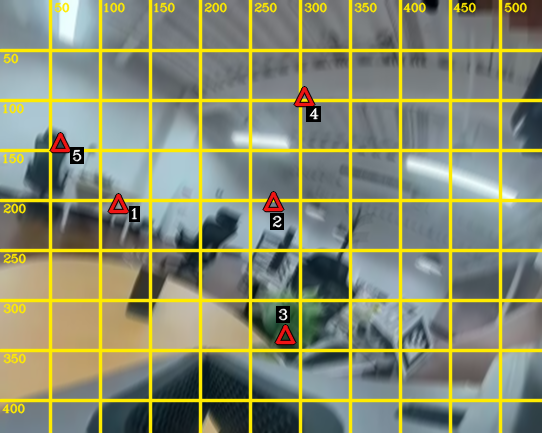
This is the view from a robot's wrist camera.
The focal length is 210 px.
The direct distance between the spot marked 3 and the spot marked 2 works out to 6.05 meters.
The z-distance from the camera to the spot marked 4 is 2.45 meters.
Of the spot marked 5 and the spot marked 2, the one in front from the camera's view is the spot marked 5.
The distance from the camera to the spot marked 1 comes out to 3.29 meters.
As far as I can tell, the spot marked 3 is 0.49 meters from the camera.
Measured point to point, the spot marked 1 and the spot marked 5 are 1.52 meters apart.
